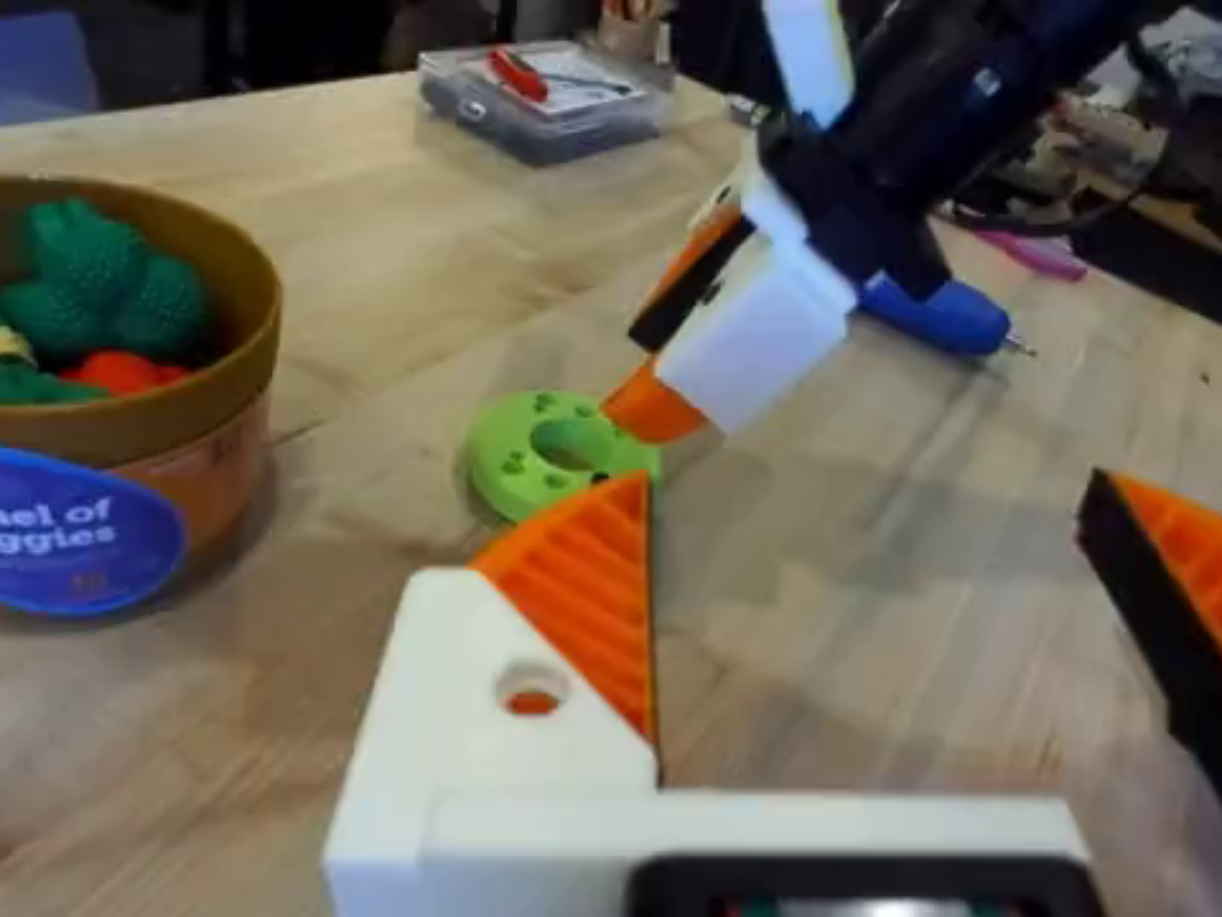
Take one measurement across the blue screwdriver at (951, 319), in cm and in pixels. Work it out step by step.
True size ≈ 4.6 cm
Edge pixels: (937, 348), (968, 287)
Apparent size = √((968 - 937)² + (348 - 287)²) = 68 px
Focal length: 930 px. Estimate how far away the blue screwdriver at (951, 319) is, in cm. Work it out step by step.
Distance = focal length · true size / apparent size = 930 · 4.6 / 68 = 62.9 cm
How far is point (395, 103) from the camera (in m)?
0.744
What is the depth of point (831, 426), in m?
0.540
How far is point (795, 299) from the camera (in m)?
0.302
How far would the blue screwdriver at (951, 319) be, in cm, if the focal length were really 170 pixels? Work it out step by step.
Distance = focal length · true size / apparent size = 170 · 4.6 / 68 = 11.5 cm
